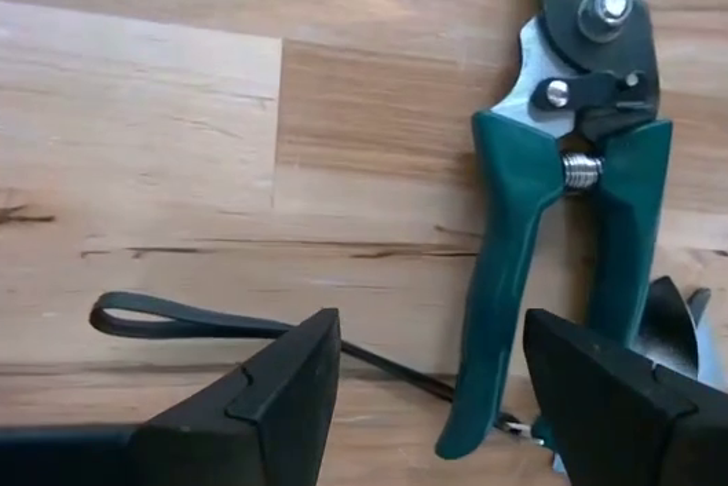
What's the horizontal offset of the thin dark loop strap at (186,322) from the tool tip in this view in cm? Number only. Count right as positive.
-7

